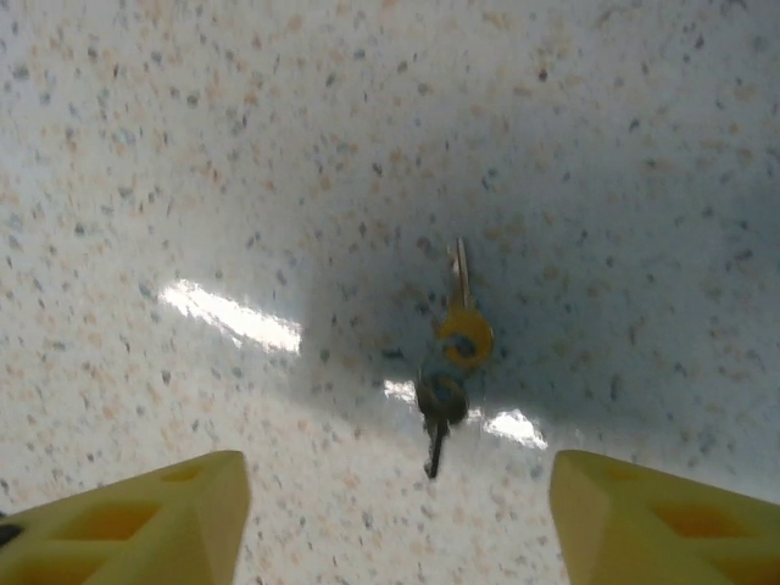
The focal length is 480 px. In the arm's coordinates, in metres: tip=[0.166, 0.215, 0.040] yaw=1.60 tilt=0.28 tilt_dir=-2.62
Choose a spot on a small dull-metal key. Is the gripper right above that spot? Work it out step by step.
Small dull-metal key: at (461, 319)
Going straight down, the gripper lands at: (414, 408)
Offset right in the picture ≈ 0.011 m
Offset up in the picture ≈ 0.024 m
Picture right, in the arm's axes = (cos(yaw), sin(yaw)) = (cos(1.60), sin(1.60)) = (-0.029, 1.000)
Picture up, in the arm's axes = (-sin(yaw), cos(yaw)) = (-1.000, -0.029)
Move = offset right · picture right + offset up · picture up = 0.011 · (-0.029, 1.000) + 0.024 · (-1.000, -0.029) = (-0.024, 0.010) m
Goal = tip + move = (0.166, 0.215) + (-0.024, 0.010) = (0.142, 0.225) m
Distance to move = √((-0.024)² + 0.010²) = 0.026 m
Lined up (within 0.02 m)? 0.026 ≥ 0.02, so no
